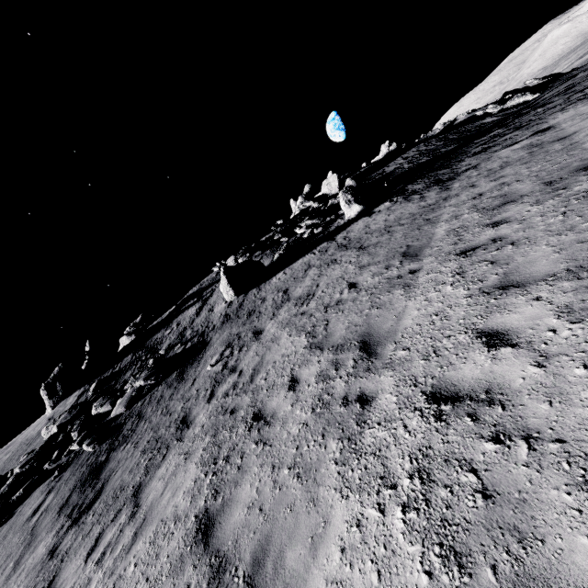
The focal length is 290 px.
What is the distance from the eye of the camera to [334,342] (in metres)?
6.93

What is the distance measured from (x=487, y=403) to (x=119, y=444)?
12.3m

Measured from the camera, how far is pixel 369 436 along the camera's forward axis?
3889 millimetres

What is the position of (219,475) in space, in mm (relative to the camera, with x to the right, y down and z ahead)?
(-1395, 3380, 5477)

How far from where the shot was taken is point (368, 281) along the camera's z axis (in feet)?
29.1

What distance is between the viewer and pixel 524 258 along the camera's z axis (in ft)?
15.4

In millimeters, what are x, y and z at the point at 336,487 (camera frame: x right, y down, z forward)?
(524, 2372, 3605)

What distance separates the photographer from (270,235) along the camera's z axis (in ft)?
93.5

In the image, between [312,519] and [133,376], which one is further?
[133,376]

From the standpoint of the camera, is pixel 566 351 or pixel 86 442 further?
pixel 86 442

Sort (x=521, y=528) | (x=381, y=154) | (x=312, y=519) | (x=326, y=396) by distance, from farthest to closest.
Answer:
(x=381, y=154) → (x=326, y=396) → (x=312, y=519) → (x=521, y=528)

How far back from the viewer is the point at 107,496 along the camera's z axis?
8203 mm

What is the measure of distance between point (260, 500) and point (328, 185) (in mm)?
31031

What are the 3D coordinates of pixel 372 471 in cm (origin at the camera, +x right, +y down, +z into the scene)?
(90, 205, 339)

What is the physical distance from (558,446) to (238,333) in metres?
11.8

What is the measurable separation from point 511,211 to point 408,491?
656 cm

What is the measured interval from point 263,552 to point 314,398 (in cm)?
247

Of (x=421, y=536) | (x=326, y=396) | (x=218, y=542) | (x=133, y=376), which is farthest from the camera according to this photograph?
(x=133, y=376)

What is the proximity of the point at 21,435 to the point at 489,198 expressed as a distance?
31.7m

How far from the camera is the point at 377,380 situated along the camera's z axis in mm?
4812

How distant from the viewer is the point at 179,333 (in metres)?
18.3

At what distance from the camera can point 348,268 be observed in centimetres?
1112

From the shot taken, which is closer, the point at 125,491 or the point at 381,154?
the point at 125,491
